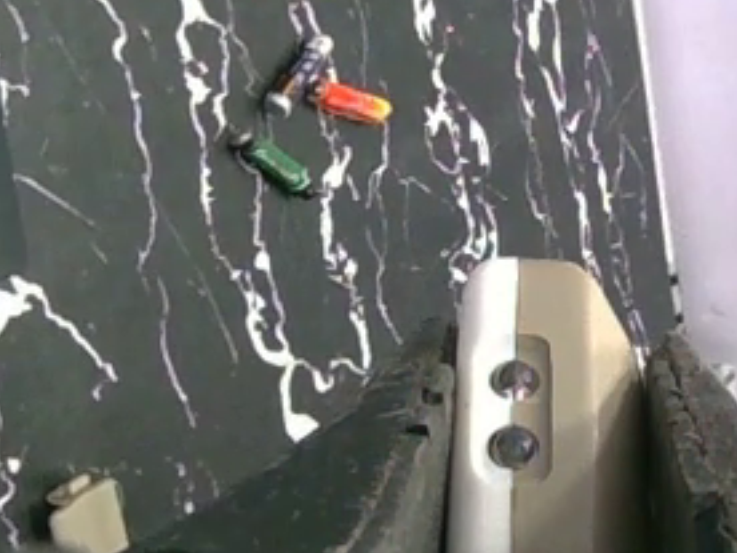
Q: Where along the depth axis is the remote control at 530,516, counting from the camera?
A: 11.3 cm
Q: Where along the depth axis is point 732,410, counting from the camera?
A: 10.8 cm
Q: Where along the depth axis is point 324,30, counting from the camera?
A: 48.2 cm
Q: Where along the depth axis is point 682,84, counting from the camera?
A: 79.7 cm
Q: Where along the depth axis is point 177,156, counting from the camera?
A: 41.8 cm
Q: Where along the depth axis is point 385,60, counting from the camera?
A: 51.6 cm
